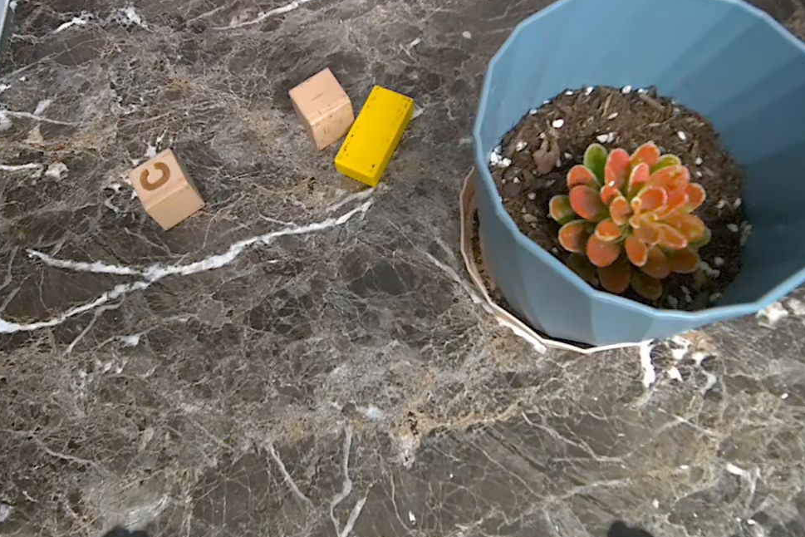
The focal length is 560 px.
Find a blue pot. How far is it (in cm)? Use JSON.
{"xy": [674, 40], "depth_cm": 25.2}
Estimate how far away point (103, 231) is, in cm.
36.5
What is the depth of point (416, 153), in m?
0.362
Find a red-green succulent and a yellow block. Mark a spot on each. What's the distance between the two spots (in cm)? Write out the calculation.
Red-green succulent: pixel (630, 234), depth ~ 23.1 cm
Yellow block: pixel (370, 144), depth ~ 35.1 cm
Gap in the image plane ~ 12.1 cm
Depth gap = 35.1 - 23.1 = 12.0 cm
Total distance = sqrt(gap in the image plane**2 + depth gap**2) = sqrt(12.1**2 + 12.0**2) = 17.0 cm
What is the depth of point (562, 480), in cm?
28.3
